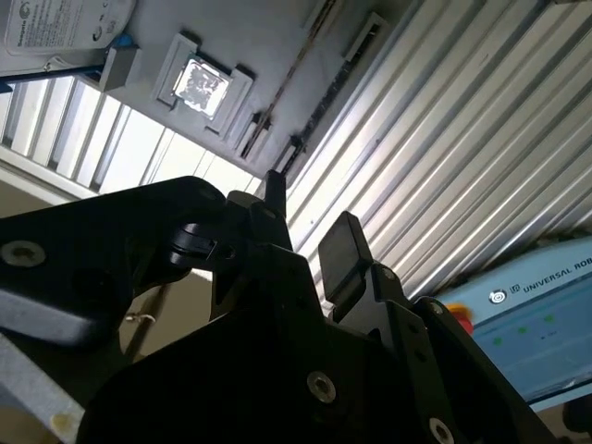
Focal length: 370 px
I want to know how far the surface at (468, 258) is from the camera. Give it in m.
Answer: The camera is 0.378m from the surface at (468, 258).
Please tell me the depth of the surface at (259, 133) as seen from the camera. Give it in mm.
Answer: The surface at (259, 133) sits about 290mm away.
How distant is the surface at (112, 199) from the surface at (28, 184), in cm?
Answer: It's about 32.7cm.
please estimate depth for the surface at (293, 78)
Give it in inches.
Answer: The depth is 11.3in.
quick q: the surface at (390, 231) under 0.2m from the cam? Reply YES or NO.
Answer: NO
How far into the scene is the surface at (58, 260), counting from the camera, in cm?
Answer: Around 6.7cm.
